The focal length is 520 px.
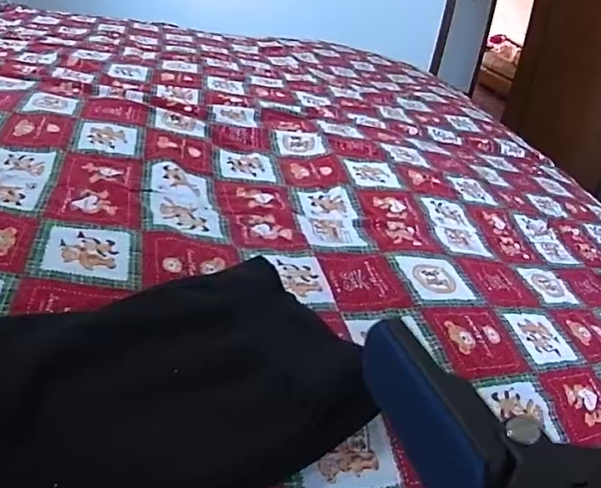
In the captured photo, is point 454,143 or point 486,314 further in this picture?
point 454,143

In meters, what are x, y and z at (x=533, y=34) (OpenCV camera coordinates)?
(1.600, -1.233, 2.886)

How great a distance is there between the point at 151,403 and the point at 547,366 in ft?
1.297

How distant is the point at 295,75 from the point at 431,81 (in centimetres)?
56.1

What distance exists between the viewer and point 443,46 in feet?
8.968

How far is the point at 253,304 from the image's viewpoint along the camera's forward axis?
1.235 feet

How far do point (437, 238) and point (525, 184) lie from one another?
0.419m

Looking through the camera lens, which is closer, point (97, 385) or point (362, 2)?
point (97, 385)

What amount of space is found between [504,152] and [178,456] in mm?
1033

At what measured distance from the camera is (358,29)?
2.505m

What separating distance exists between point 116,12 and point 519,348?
2316 millimetres

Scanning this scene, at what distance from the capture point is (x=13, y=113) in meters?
0.612

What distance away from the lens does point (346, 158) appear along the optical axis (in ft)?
2.589

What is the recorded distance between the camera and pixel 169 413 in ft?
0.918

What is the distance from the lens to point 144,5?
7.111ft

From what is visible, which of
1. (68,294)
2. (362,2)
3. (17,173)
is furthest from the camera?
(362,2)

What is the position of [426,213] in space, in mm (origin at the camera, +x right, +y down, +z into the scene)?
(178, -38, 700)

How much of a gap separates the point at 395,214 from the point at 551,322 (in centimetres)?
25.2

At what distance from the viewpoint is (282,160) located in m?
0.740

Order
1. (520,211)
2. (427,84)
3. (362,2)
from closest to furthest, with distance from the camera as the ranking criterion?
(520,211) → (427,84) → (362,2)

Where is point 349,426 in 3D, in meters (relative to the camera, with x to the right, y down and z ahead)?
(0.040, 0.126, 0.342)

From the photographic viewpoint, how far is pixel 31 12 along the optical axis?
1257mm

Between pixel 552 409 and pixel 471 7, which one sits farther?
pixel 471 7
